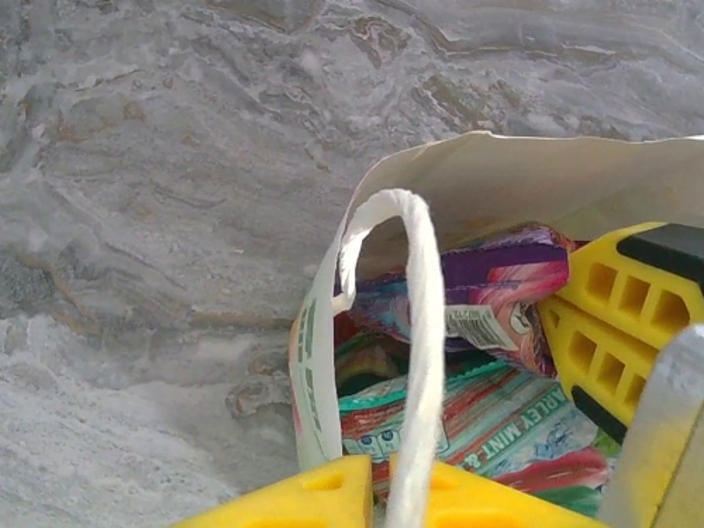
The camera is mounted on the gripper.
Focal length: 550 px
From where this photo was taken, how far away is the spot at pixel (52,182)? [mm] Roughly 366 mm
Under 1000 mm from the camera, the spot at pixel (293,97)? Yes
Could you work out the distance between the spot at pixel (293,97) and the spot at pixel (45,138)? [mm] Roughly 175 mm
Distance from camera to the spot at pixel (703,389): does it exceed 40 mm? Yes
What's the z-distance of the spot at pixel (59,42) from the camera? [mm] Roughly 392 mm
Tell which is farther away: the spot at pixel (559,196) or the spot at pixel (340,487). The spot at pixel (559,196)
